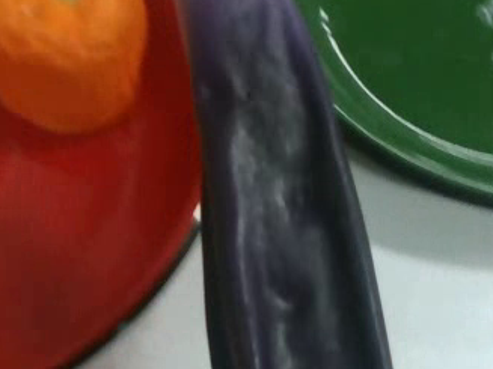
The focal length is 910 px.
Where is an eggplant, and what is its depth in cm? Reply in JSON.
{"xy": [297, 338], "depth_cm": 16.1}
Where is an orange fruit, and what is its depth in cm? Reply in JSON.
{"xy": [67, 18], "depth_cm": 30.7}
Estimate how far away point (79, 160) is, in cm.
34.5
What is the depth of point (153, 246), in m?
0.321
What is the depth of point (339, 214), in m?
0.167
